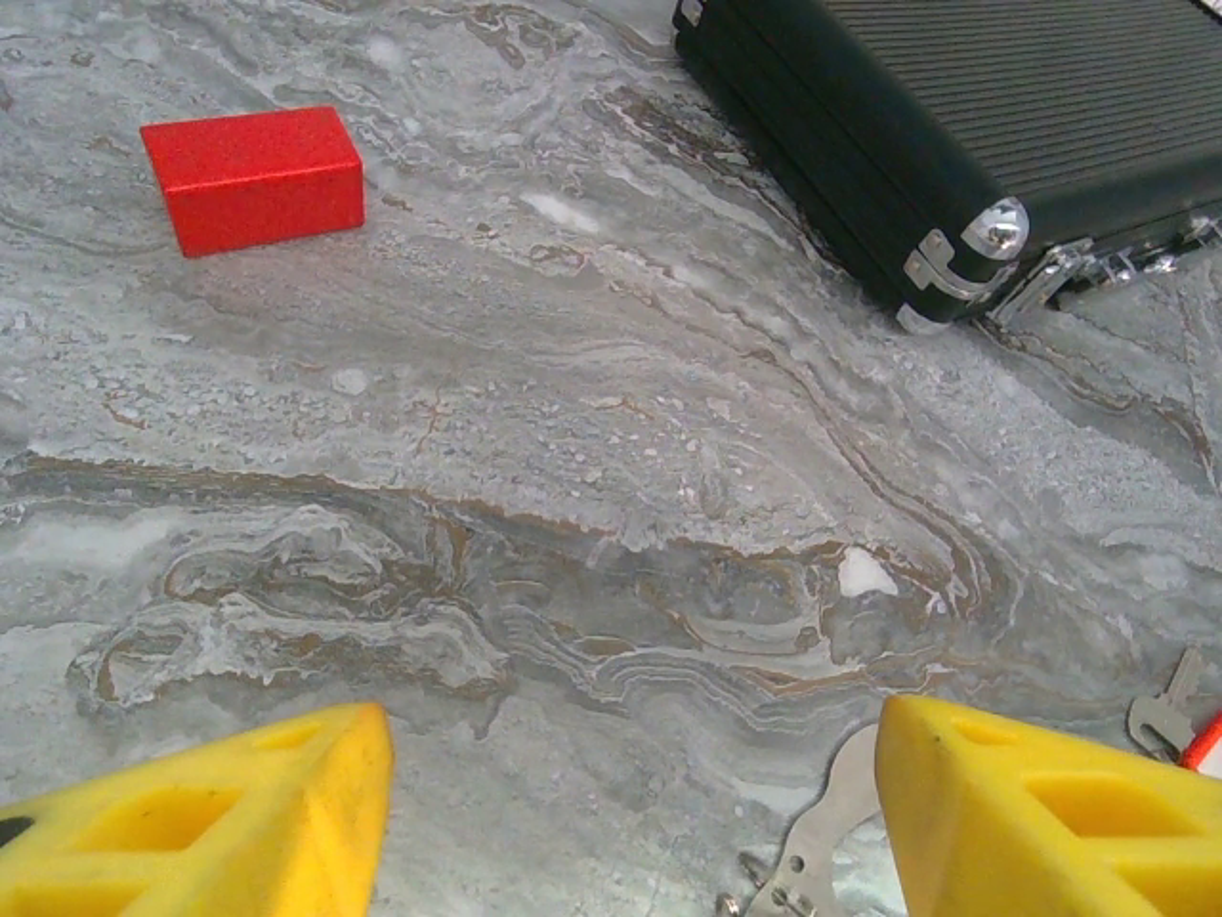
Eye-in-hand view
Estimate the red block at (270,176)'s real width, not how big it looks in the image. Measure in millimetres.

39mm

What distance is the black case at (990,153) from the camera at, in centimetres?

27.0cm

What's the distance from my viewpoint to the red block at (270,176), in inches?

9.2in

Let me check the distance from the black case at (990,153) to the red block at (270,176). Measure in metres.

0.248m

